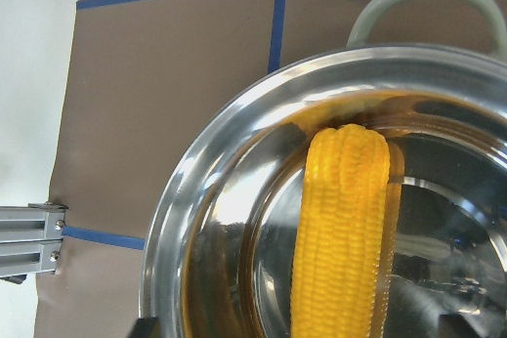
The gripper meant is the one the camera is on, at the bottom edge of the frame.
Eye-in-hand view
the pot at <496, 191> L-R distance from jaws (cm; use signs: + is right) = 11.6
fingers-to-pot at <496, 191> vertical offset, gripper frame (cm; count up as positive) = 3.3
the pot at <496, 191> observed depth (cm) = 24.5
